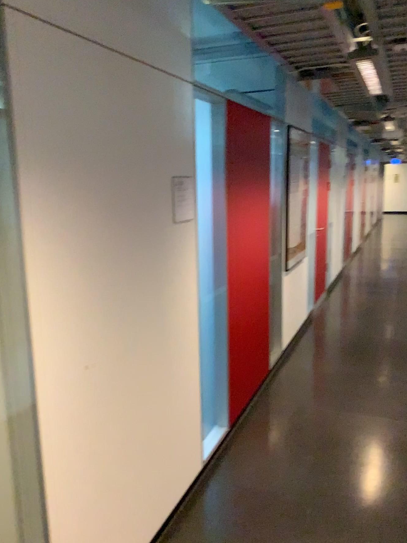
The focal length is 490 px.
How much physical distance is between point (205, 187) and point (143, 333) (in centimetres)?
96

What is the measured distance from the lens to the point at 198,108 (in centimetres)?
252

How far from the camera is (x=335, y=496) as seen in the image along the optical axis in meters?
2.60

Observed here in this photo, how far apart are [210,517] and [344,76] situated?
270 cm

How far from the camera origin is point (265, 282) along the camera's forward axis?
3.81 meters

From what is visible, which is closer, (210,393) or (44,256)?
(44,256)

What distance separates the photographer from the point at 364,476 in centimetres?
278

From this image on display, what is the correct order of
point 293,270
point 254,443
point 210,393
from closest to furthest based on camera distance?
point 210,393, point 254,443, point 293,270

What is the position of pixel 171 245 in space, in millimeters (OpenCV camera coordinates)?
(-150, -121, 2261)

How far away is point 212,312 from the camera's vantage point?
283 cm

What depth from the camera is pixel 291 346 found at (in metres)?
4.90

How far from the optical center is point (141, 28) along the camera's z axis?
1.90m

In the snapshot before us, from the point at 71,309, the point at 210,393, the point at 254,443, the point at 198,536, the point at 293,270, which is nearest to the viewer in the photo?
the point at 71,309

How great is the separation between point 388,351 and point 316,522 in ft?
8.64

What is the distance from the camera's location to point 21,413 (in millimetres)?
1519

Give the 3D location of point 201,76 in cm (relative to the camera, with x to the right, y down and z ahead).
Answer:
(-2, -131, 330)

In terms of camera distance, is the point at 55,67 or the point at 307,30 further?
the point at 307,30

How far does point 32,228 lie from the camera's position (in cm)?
142

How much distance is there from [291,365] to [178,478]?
7.32 ft

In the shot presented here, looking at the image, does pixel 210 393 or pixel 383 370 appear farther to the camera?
pixel 383 370

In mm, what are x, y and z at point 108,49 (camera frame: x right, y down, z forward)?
(-329, -773, 1699)

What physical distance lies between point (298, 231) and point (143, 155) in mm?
3082

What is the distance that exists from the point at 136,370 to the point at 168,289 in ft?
1.39
